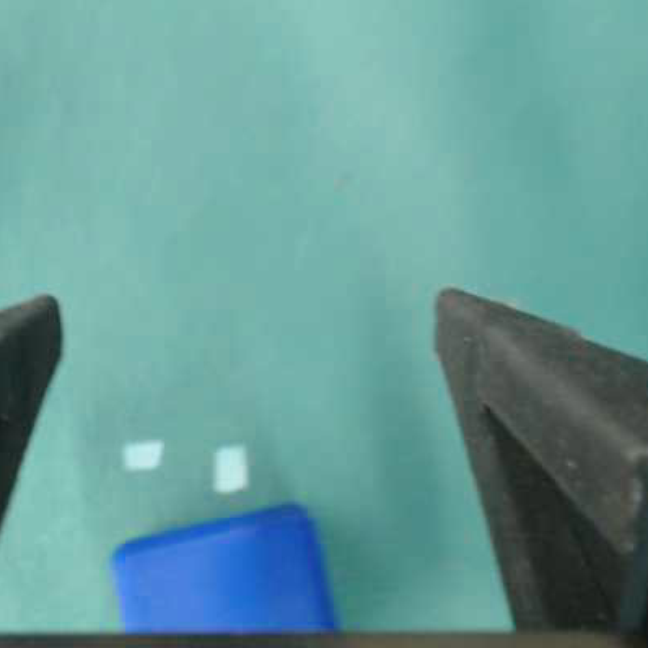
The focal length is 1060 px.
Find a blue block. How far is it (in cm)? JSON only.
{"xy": [218, 573], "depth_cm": 22.6}
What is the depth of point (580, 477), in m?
0.108
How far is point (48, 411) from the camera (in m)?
0.250
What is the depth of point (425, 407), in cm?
25.1
